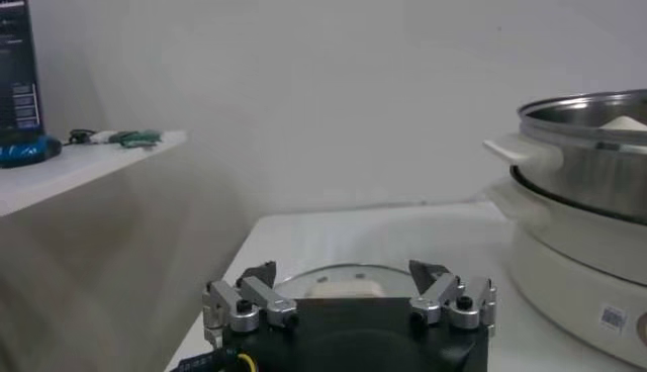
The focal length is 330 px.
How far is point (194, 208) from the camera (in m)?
0.755
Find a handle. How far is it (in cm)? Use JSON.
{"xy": [527, 153], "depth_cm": 31.5}
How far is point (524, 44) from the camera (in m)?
0.588
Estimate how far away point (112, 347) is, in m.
0.910
